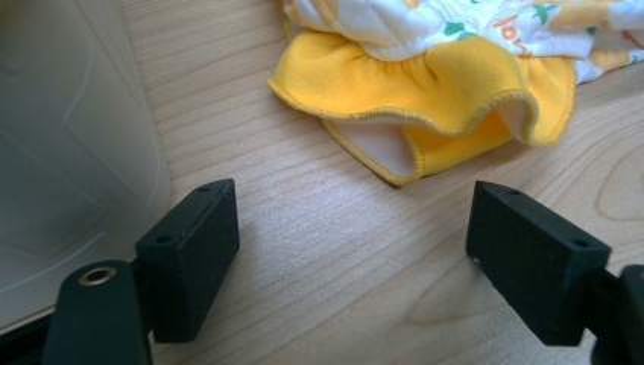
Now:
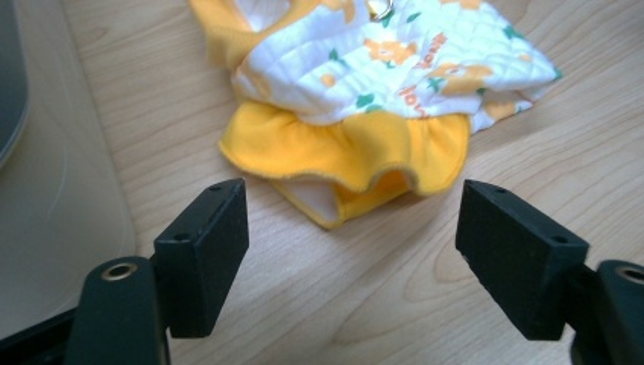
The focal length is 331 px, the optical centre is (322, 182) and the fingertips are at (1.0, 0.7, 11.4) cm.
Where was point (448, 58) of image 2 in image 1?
out of view
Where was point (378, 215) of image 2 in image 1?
[461, 173]
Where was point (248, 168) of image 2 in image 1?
[305, 106]
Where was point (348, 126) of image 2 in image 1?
[436, 56]
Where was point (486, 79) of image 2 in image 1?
[613, 7]
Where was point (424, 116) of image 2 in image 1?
[525, 53]
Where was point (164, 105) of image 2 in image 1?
[205, 42]
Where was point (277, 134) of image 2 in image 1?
[340, 69]
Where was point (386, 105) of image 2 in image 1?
[481, 35]
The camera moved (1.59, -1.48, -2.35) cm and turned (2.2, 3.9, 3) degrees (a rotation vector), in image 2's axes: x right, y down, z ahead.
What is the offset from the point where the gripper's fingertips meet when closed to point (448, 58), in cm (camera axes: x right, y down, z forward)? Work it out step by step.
Match in image 1: out of view, so can't triangulate
Estimated depth ~ 16.0 cm
Right of the camera ~ 6.2 cm
Down from the camera ~ -6.1 cm
From the fingertips = (right, down, depth) - fingertips = (6.2, -6.1, 16.0) - (1.0, 0.7, 11.4) = (5.2, -6.8, 4.6) cm
Between the fingers? no
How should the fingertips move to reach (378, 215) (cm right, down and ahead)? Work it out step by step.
Match in image 1: (461, 173)
Lens distortion: small
Corrected for the turn = (461, 173) rotated by (-2.2, -3.9, -3) degrees = (435, 179)
Shift in x = 435 - 378 = 57 px
Pixels from centre = 435 - 322 = 113 px
Depth = (focal length * move right - pixels from centre * move ahead) / shift = (331 * 1.59 - 113 * (-2.35)) / 57 = (526.29 - (-265.55)) / 57 = 791.84 / 57 = 13.9 cm
Right of the camera = (x - centre x) * depth / focal length = (378 - 322) * 13.9 / 331 = 2.4 cm
Down from the camera = (y - centre y) * depth / focal length = (215 - 182) * 13.9 / 331 = 1.4 cm
From the fingertips = (right, down, depth) - fingertips = (2.4, 1.4, 13.9) - (1.0, 0.7, 11.4) = (1.4, 0.7, 2.5) cm
Between the fingers? no
